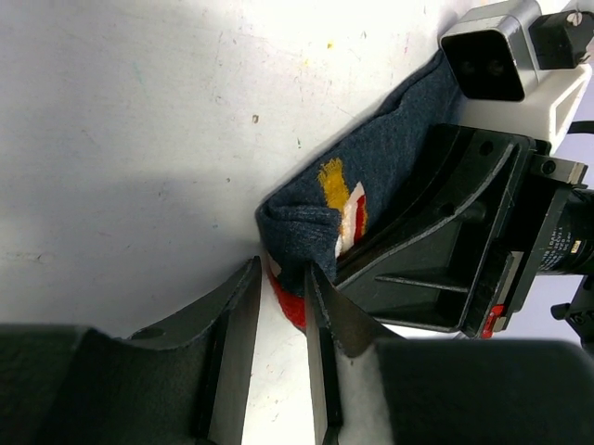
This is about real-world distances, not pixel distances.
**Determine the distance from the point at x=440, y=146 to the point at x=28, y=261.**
7.2 inches

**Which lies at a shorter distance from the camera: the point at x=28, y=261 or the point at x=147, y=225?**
the point at x=28, y=261

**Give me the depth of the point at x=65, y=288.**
3.9 inches

